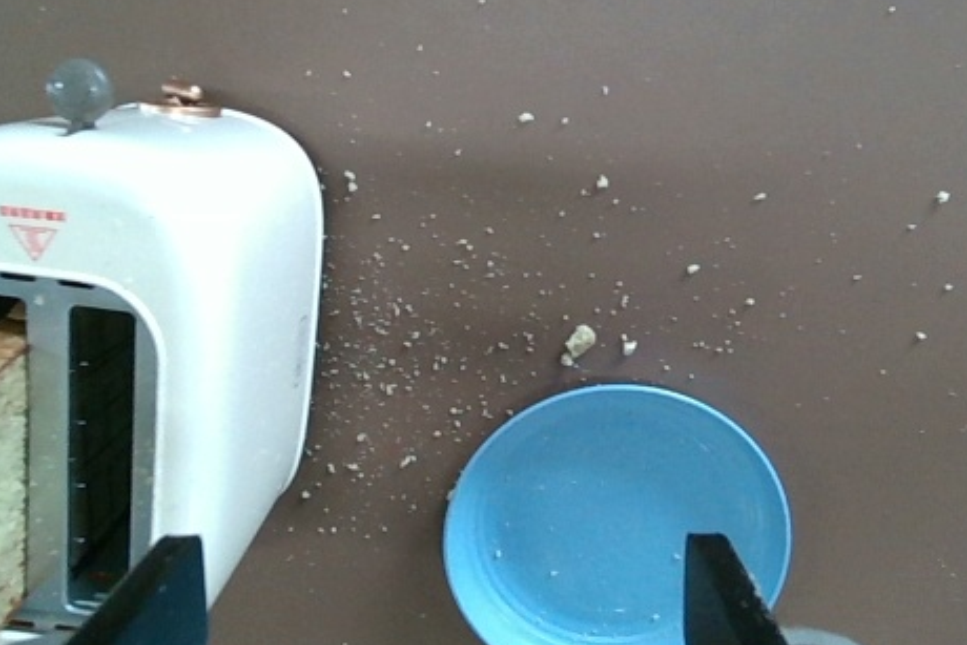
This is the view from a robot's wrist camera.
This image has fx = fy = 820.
Sliding the toaster straight sideways out of the frame, which way is the longer trip, right or left?
=> right
If a tag for the gripper must sit beside it facing the toaster, should it go on the gripper's left or right side?
=> left
